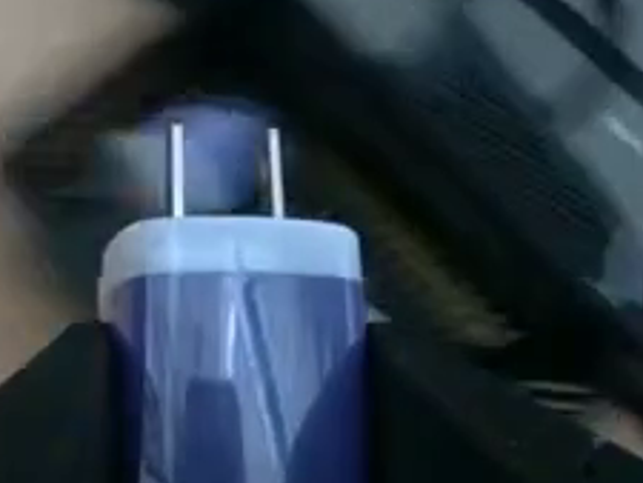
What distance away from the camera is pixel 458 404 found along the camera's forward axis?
3.41 inches

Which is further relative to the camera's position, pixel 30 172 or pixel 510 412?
pixel 30 172

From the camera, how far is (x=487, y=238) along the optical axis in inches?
10.88

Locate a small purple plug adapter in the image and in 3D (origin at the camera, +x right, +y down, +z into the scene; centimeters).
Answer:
(232,384), at (-0.9, 1.4, 9.1)

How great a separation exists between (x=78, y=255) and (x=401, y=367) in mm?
145

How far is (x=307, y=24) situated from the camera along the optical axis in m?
0.261

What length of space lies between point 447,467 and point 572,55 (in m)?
1.462

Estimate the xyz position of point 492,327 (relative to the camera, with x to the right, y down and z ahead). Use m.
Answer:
(0.049, 0.025, 0.291)

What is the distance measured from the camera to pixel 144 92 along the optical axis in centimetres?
24.4

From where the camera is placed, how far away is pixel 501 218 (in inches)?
10.66

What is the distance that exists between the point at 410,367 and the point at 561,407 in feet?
0.640

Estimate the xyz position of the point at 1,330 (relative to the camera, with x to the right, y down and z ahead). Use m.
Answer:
(-0.087, 0.024, 0.242)

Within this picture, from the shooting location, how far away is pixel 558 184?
30.8 cm

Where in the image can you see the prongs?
(175, 175)

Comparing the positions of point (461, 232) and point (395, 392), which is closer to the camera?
point (395, 392)

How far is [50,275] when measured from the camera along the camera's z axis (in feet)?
0.819

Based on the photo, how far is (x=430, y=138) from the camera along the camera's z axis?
268mm

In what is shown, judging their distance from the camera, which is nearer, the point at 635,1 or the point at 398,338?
the point at 398,338

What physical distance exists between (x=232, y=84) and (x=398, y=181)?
56 mm
